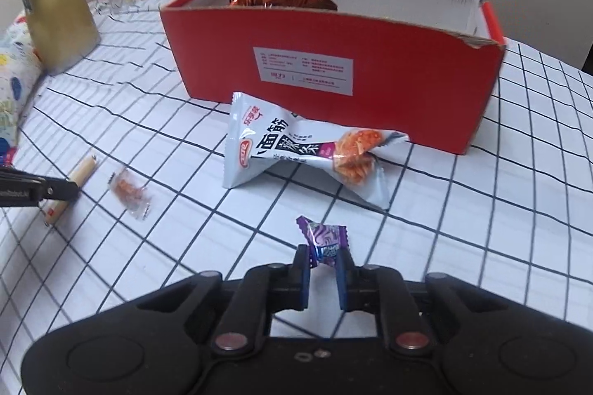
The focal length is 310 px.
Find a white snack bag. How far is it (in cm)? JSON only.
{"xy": [264, 133], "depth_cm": 21.0}
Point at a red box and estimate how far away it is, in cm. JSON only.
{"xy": [409, 55], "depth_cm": 18.2}
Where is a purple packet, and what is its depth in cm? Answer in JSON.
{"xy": [326, 239], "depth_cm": 14.3}
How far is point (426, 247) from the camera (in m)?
0.193
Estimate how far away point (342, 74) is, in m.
0.214
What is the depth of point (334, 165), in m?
0.186
